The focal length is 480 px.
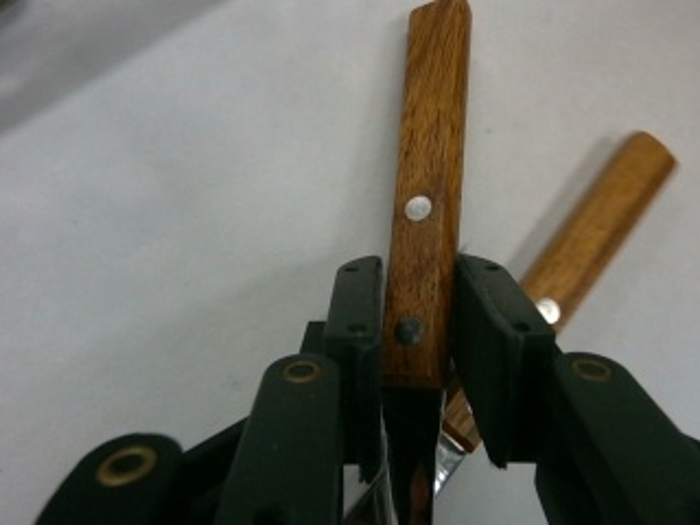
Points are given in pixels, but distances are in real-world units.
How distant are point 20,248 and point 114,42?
0.053 m

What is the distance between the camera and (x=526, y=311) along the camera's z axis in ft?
0.237

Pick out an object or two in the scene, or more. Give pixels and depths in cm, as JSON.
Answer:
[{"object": "wooden-handled utensil", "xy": [427, 206], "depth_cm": 9.0}]

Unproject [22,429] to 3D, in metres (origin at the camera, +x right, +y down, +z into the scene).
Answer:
(-0.065, 0.033, 0.098)

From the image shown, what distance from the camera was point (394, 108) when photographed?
0.124m

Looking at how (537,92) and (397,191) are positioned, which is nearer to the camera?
(397,191)

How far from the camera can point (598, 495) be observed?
0.049m

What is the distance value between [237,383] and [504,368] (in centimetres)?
6.1

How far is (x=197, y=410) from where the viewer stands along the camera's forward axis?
102 mm

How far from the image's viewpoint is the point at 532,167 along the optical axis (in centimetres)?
12.6

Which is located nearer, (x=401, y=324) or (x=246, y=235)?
(x=401, y=324)

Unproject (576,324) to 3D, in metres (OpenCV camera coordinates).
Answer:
(0.058, 0.016, 0.119)

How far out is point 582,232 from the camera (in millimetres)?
115

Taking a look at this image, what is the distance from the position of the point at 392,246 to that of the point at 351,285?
1.2 centimetres

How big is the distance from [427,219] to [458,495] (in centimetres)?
6.4

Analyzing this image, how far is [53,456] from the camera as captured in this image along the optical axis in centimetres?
9.7

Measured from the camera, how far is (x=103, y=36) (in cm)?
11.6
